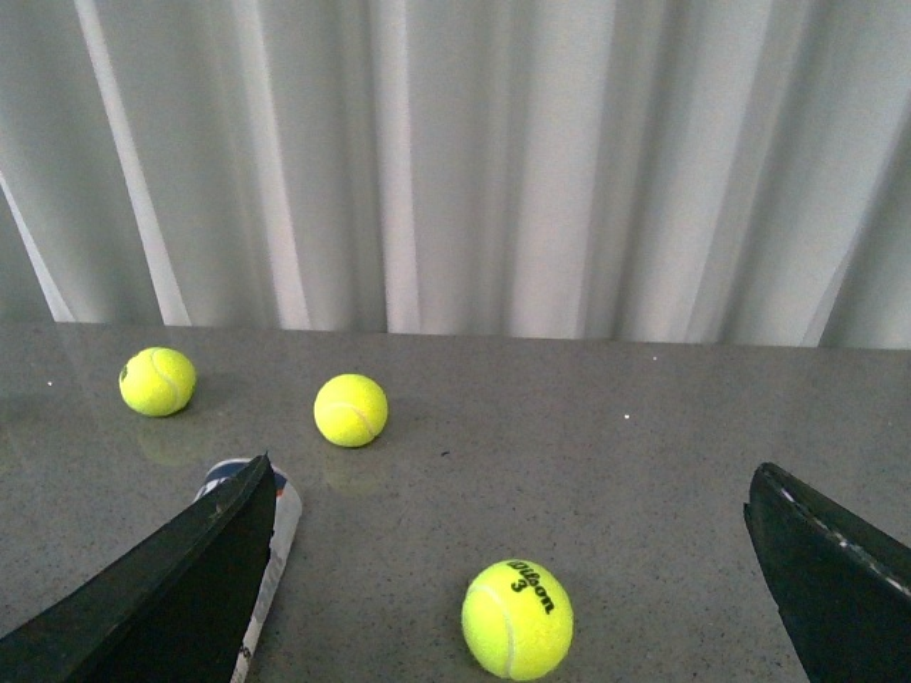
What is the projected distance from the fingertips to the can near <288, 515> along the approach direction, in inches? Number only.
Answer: 9.5
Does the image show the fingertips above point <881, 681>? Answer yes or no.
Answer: yes
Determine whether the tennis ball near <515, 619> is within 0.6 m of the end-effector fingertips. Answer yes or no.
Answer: yes
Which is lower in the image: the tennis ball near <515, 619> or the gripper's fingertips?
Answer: the tennis ball near <515, 619>
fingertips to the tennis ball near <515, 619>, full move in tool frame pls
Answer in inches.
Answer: right: 1.0; down: 8.7; forward: 4.8
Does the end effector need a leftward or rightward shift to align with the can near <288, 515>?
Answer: left
